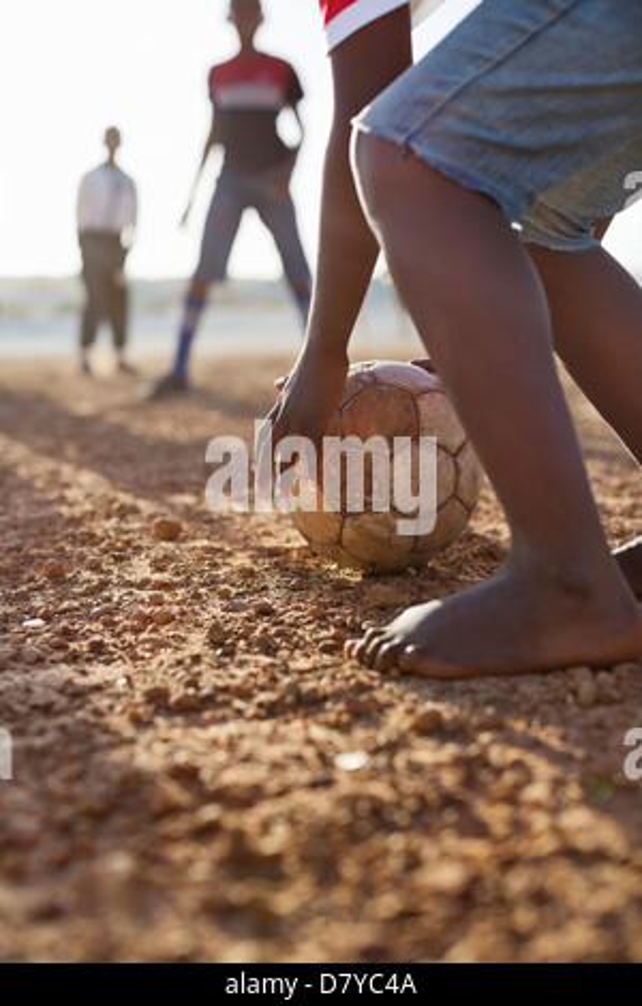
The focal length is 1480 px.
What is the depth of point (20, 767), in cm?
123.3
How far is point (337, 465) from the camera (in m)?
1.505
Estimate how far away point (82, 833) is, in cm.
117.3
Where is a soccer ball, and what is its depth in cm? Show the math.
Location: (390, 420)
Endpoints: (364, 572), (420, 367)
Span in the image = √((420 − 364)² + (572 − 367)²) = 213 px
Actual span ≈ 22.0 cm
Distance = focal length × actual span / span in the image = 1480 × 22.0 / 213 = 152.9 cm
